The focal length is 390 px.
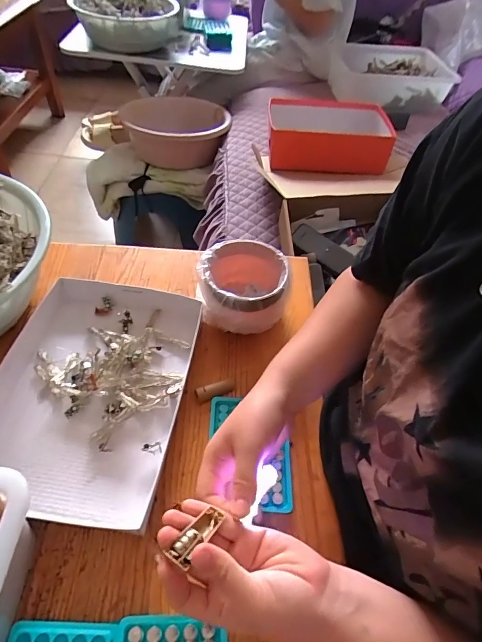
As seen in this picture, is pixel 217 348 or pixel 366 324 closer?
pixel 366 324

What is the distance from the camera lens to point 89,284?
1.820 ft

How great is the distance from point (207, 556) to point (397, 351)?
203 millimetres

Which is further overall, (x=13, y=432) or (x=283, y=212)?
(x=283, y=212)

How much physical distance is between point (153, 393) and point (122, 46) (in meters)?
1.238

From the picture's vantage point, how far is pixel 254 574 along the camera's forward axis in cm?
28.1

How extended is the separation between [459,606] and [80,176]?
189.2 centimetres

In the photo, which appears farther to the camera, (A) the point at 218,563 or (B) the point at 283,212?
(B) the point at 283,212

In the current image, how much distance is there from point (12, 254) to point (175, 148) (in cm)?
75.8

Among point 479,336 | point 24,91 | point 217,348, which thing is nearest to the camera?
point 479,336

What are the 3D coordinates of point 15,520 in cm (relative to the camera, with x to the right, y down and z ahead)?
(-18.0, 15.9, 30.8)

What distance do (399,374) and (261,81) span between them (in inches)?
57.30

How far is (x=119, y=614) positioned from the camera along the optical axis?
35.4 cm

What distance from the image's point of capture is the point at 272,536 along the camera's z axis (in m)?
0.309

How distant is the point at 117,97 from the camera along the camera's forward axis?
2245 millimetres

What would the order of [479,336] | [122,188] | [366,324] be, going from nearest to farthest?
[479,336]
[366,324]
[122,188]

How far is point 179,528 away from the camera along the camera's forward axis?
0.935 ft

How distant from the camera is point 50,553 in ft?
1.255

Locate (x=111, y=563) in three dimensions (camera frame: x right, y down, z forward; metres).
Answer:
(-0.126, 0.237, 0.379)

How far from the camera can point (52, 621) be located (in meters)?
0.346

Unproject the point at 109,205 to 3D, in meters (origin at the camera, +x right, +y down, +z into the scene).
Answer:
(-0.423, -0.372, 1.250)

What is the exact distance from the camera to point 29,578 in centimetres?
36.6

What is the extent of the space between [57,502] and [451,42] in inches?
85.26
